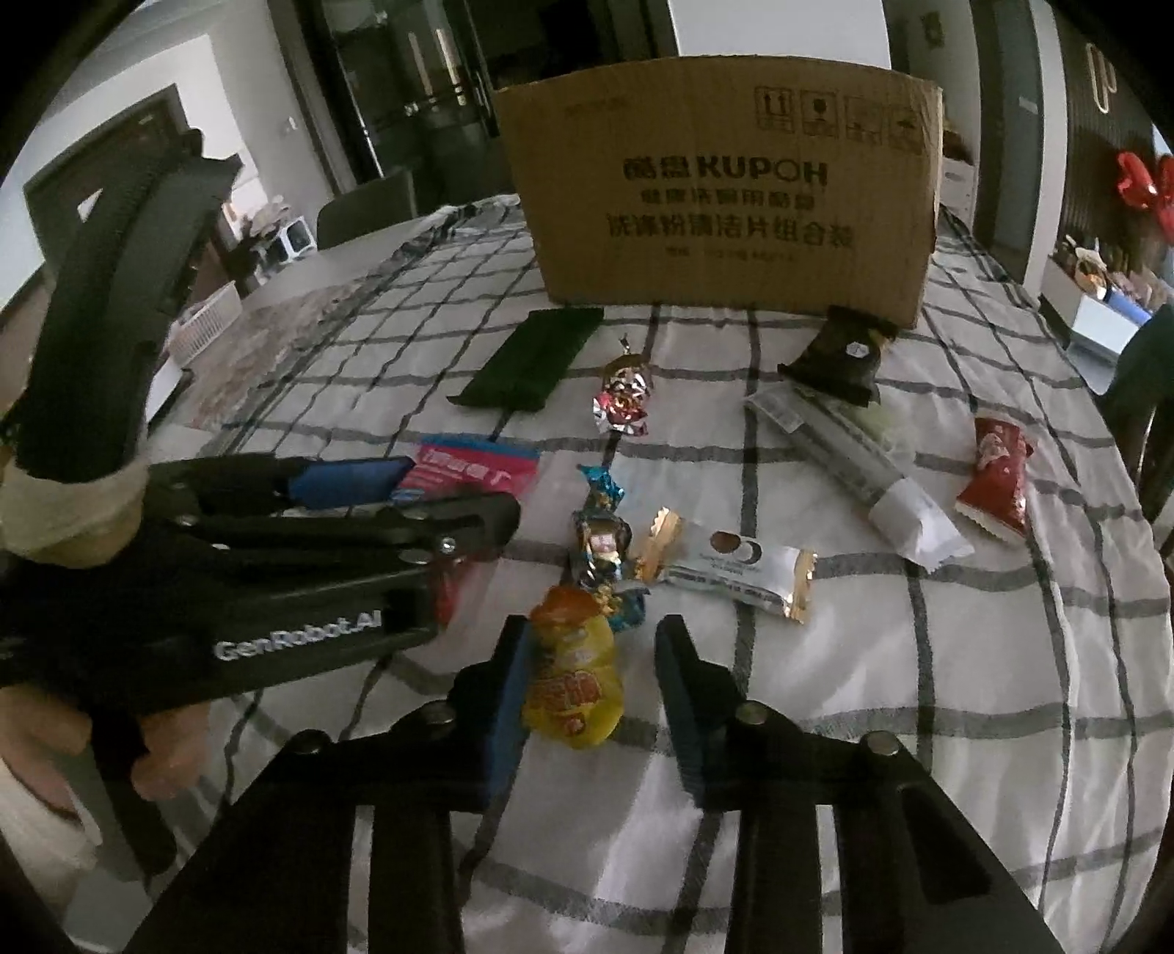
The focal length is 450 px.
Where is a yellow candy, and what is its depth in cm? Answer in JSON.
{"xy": [577, 693], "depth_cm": 10.8}
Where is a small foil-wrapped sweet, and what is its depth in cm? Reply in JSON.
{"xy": [617, 409], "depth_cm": 18.3}
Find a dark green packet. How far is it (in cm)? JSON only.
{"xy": [536, 356], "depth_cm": 22.7}
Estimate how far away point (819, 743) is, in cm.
6.9
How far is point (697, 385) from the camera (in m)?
0.200
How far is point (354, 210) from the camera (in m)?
0.753
